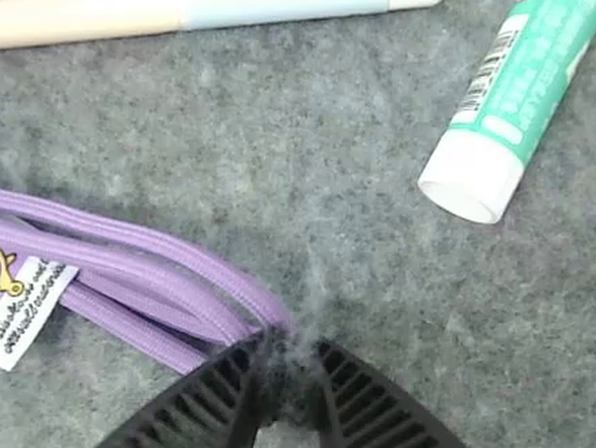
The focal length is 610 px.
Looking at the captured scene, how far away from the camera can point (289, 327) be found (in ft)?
0.421

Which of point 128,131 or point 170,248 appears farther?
point 128,131

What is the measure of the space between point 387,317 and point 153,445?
0.062 m

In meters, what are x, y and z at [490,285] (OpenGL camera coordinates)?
(0.044, -0.014, -0.138)

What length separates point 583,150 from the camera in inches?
5.62

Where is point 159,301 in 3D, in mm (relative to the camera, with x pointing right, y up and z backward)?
(-31, -17, -138)

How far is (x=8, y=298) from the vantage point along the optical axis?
5.30 inches

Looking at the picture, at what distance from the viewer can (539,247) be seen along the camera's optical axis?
0.139 metres

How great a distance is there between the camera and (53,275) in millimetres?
136

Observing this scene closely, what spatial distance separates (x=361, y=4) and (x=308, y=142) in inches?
1.36

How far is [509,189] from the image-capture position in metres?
0.130

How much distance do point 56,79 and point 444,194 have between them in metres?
0.097

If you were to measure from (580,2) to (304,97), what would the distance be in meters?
0.065

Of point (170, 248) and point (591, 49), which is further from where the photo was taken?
point (591, 49)

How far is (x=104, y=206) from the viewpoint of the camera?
14.8 cm

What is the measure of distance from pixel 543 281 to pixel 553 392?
0.082ft

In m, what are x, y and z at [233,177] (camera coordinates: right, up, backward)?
(-0.015, 0.011, -0.147)

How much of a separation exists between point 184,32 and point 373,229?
2.67 inches

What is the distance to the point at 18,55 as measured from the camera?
0.157 metres

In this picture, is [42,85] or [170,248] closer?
[170,248]

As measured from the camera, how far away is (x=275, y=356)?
4.89 inches
